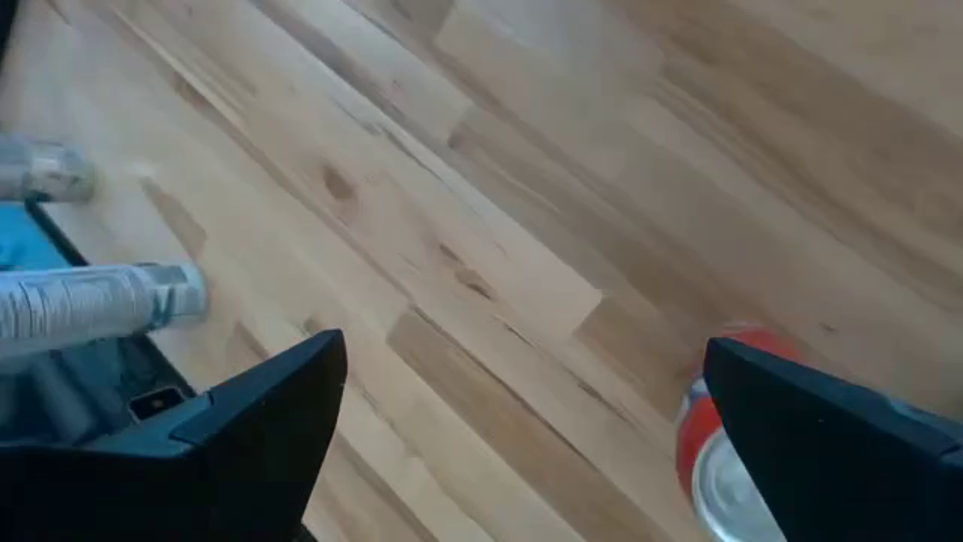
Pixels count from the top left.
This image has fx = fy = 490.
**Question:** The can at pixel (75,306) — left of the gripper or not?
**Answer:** Yes.

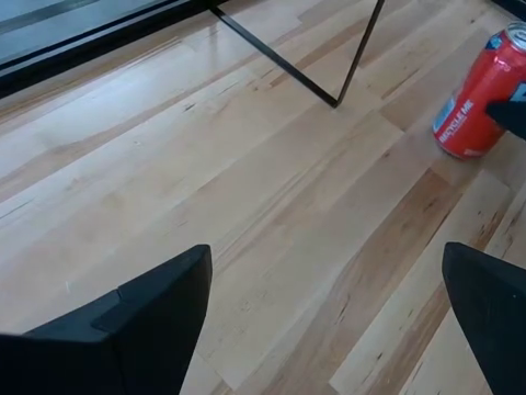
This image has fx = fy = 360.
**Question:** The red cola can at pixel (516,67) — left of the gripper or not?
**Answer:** No.

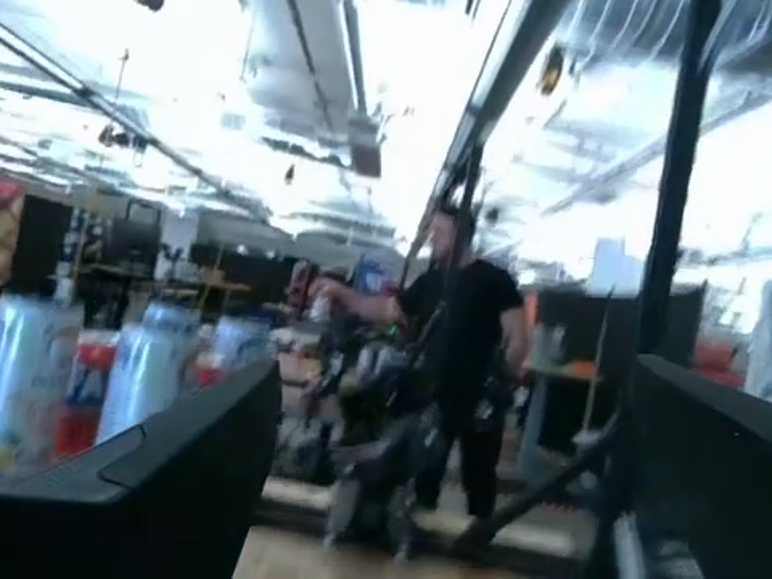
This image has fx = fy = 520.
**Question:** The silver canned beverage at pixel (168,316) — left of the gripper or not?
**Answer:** Yes.

